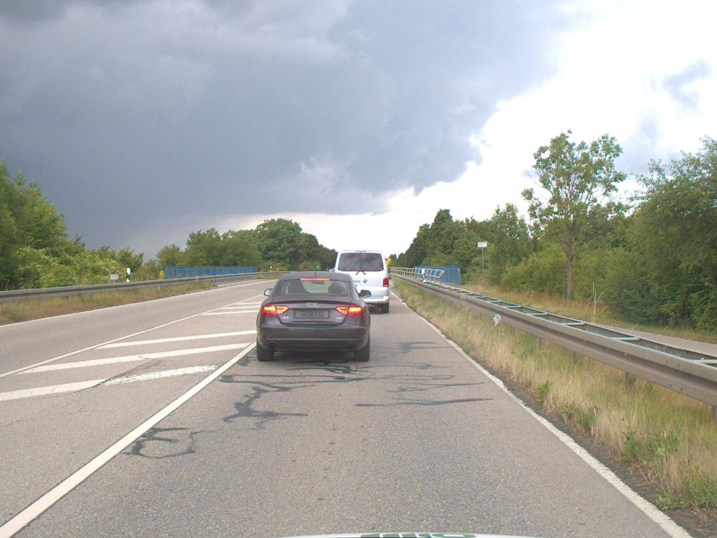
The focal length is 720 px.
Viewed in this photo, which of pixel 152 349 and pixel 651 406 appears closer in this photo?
pixel 651 406

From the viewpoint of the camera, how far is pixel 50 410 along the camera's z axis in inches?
304

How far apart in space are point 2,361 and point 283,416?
643 cm

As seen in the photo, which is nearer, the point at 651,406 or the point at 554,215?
the point at 651,406

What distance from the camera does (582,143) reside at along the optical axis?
2706 centimetres

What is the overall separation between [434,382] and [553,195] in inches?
729

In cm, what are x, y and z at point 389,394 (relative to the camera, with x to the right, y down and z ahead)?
(37, 144, 874)

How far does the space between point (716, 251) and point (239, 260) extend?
200 ft

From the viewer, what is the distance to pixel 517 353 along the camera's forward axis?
10.9 meters

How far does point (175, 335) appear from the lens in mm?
15889

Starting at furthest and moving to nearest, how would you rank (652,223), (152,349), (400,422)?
(652,223) > (152,349) > (400,422)

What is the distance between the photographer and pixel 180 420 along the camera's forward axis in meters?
7.17

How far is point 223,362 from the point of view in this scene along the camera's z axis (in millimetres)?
11485

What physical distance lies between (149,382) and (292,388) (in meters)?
1.94

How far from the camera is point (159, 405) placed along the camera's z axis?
26.2ft

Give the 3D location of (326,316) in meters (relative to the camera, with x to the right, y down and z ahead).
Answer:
(-0.48, 0.69, 10.98)

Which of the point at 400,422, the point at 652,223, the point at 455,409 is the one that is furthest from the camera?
the point at 652,223

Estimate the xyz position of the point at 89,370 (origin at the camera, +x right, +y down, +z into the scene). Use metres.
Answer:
(-3.89, 1.40, 10.59)

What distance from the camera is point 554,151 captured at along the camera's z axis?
27.3 meters

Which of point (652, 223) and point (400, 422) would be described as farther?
point (652, 223)

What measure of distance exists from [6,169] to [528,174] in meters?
19.5

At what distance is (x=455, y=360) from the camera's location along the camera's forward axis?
465 inches

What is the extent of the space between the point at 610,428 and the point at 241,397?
4.19 m
